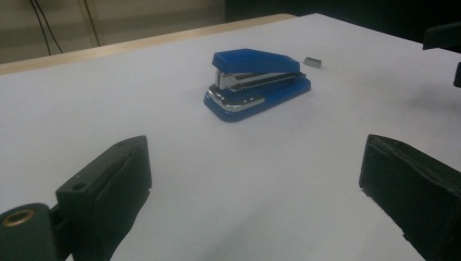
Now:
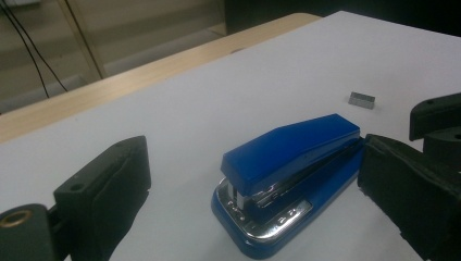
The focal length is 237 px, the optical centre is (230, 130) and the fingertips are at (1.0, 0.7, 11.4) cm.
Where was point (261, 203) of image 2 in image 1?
[233, 89]
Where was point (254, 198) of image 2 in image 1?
[229, 86]
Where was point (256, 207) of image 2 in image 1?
[230, 92]
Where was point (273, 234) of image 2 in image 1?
[238, 106]
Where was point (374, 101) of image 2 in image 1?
[321, 63]
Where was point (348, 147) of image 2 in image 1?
[291, 75]
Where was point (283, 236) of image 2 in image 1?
[244, 110]
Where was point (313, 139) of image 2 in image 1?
[266, 57]
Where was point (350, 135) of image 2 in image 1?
[292, 64]
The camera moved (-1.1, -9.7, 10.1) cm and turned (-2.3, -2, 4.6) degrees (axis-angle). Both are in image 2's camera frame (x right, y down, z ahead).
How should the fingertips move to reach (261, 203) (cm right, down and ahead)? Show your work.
In image 1: (233, 89)
Lens distortion: small
With the camera's turn undone = (233, 89) rotated by (2.3, 2, -4.6) degrees = (238, 79)
Shift in y = 79 - 203 = -124 px
Pixels from centre = 79 - 130 = -51 px
Depth = (focal length * move down - pixels from centre * move ahead) / shift = (237 * (-9.7) - (-51) * 10.1) / (-124) = (-2298.9 - (-515.1)) / (-124) = -1783.8 / (-124) = 14.4 cm
Right of the camera = (x - centre x) * depth / focal length = (261 - 230) * 14.4 / 237 = 1.9 cm
Down from the camera = (y - centre y) * depth / focal length = (203 - 130) * 14.4 / 237 = 4.4 cm
Offset = (right, down, depth) - fingertips = (1.9, 4.4, 14.4) - (1.0, 0.7, 11.4) = (0.9, 3.7, 3.0) cm
If I closed now, would that point be between the fingertips? no
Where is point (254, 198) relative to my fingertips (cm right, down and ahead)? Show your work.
In image 1: (229, 86)
Lens distortion: small
With the camera's turn undone = (229, 86) rotated by (2.3, 2, -4.6) degrees = (233, 76)
Shift in y = 76 - 198 = -122 px
Pixels from centre = 76 - 130 = -54 px
Depth = (focal length * move down - pixels from centre * move ahead) / shift = (237 * (-9.7) - (-54) * 10.1) / (-122) = (-2298.9 - (-545.4)) / (-122) = -1753.5 / (-122) = 14.4 cm
Right of the camera = (x - centre x) * depth / focal length = (254 - 230) * 14.4 / 237 = 1.5 cm
Down from the camera = (y - centre y) * depth / focal length = (198 - 130) * 14.4 / 237 = 4.1 cm
Offset = (right, down, depth) - fingertips = (1.5, 4.1, 14.4) - (1.0, 0.7, 11.4) = (0.5, 3.4, 3.0) cm
If I closed now, would that point be between the fingertips? no
